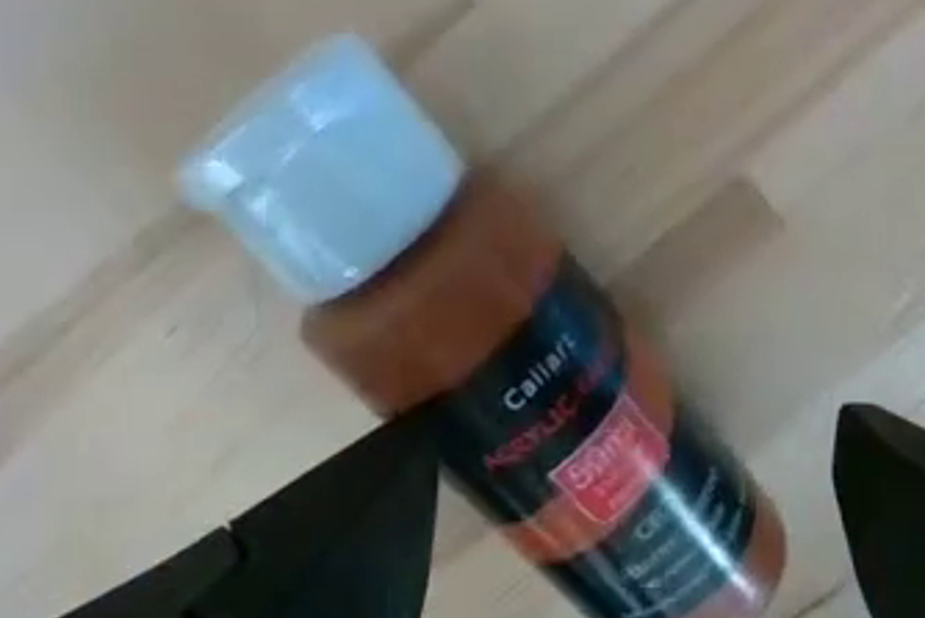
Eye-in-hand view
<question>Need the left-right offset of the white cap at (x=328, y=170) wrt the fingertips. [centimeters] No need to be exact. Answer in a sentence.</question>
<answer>The sideways correction needed to align the end effector with the white cap at (x=328, y=170) is 4 centimeters left.</answer>
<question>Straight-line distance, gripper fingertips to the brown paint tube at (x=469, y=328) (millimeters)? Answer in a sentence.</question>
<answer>The straight-line distance between the gripper tips and the brown paint tube at (x=469, y=328) is 28 millimeters.</answer>
